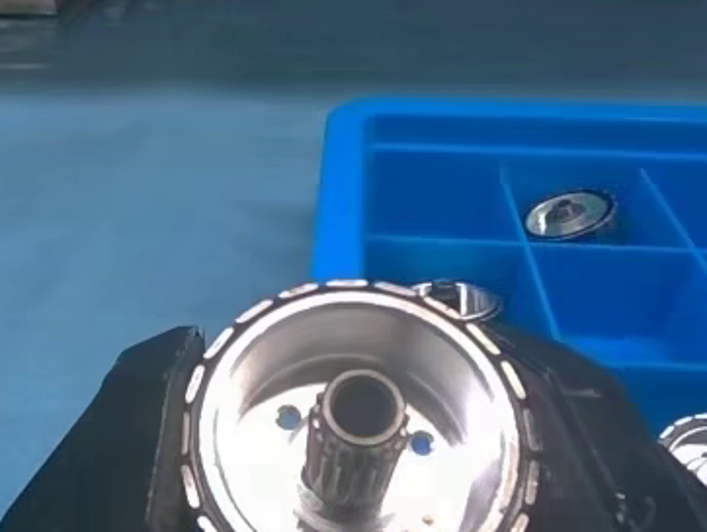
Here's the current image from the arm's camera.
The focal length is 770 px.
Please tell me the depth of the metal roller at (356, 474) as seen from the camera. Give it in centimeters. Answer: Its depth is about 8.1 cm.
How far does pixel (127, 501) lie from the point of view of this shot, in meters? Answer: 0.064 m.
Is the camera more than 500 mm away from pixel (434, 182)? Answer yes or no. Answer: No
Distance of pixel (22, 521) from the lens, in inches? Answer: Its depth is about 2.5 in.
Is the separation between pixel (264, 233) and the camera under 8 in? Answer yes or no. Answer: No
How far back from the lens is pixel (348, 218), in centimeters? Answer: I'd estimate 22.9 cm.
